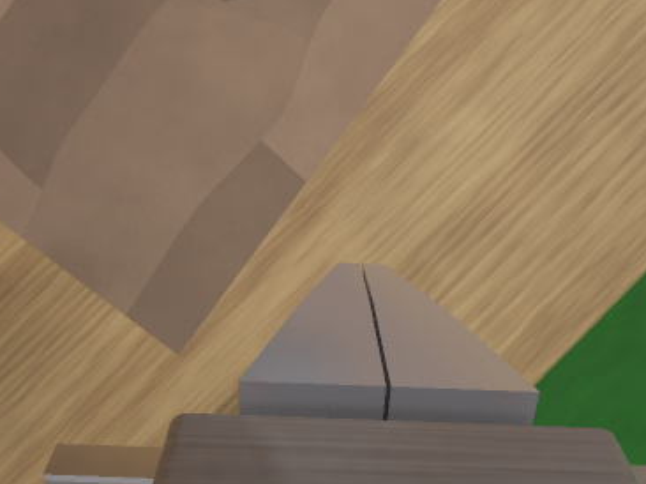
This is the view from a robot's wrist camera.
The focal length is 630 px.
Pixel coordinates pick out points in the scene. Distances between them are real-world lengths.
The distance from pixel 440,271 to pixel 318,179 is 55 millimeters.
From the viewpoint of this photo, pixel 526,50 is 231 millimeters away.
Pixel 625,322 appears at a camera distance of 885 millimeters.
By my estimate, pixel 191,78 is 228 millimeters from the camera.
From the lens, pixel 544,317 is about 233 millimeters away.
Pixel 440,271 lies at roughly 232 millimeters from the camera.
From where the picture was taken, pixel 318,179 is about 230 millimeters away.
